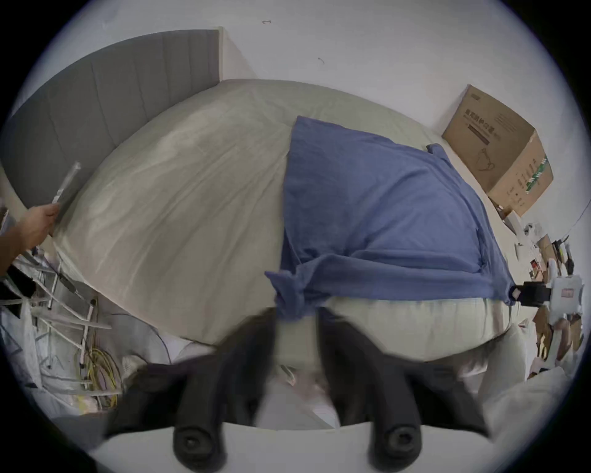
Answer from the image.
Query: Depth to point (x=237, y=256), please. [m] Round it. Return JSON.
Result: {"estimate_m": 0.19}
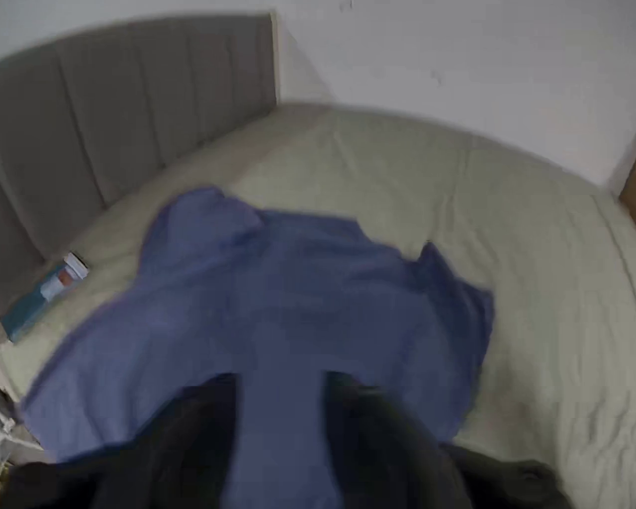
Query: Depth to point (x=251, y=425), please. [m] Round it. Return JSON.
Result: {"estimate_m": 0.20}
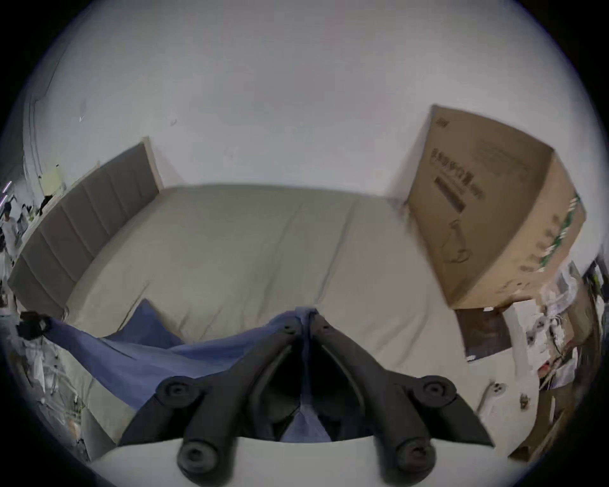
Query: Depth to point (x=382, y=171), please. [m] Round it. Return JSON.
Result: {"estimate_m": 0.76}
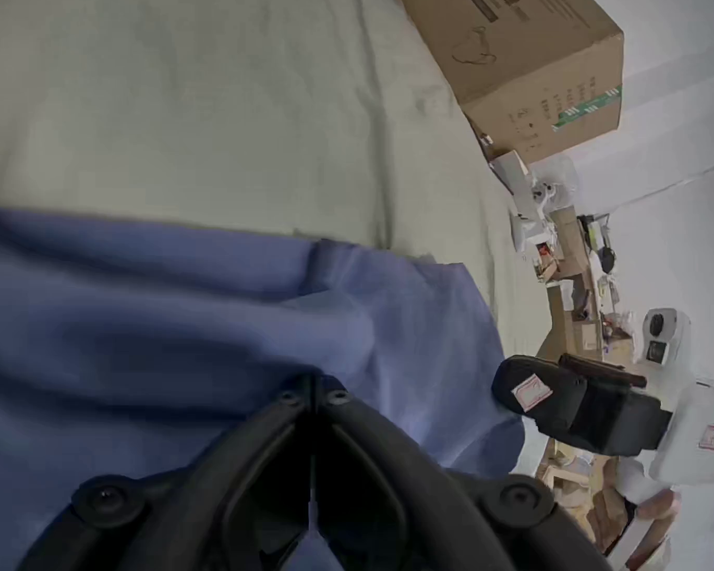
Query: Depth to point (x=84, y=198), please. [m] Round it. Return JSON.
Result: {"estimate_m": 0.07}
